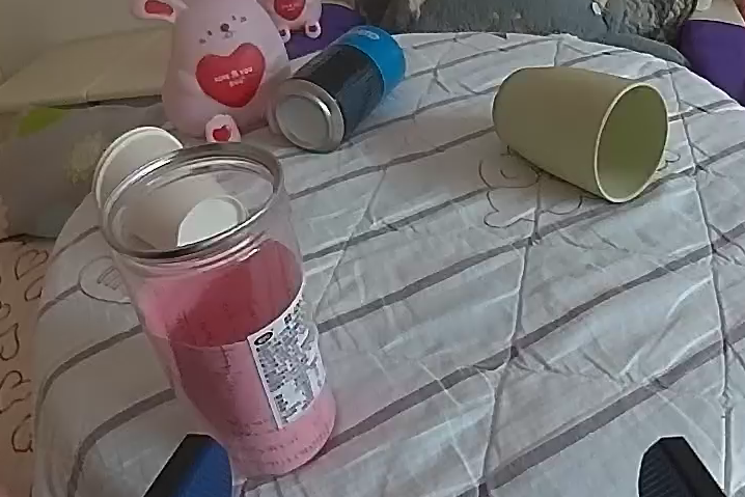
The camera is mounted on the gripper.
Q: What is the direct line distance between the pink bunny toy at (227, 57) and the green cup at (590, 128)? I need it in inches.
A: The pink bunny toy at (227, 57) and the green cup at (590, 128) are 11.6 inches apart.
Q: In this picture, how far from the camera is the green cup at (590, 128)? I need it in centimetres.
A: From where the picture was taken, the green cup at (590, 128) is about 36.2 centimetres away.
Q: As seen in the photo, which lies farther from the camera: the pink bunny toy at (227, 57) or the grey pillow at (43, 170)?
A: In terms of distance to the camera, between the pink bunny toy at (227, 57) and the grey pillow at (43, 170) the larger belongs to the grey pillow.
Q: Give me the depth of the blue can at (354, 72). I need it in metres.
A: The blue can at (354, 72) has a depth from the camera of 0.465 metres.
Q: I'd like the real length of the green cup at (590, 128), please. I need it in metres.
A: The overall length of the green cup at (590, 128) works out to 0.118 metres.
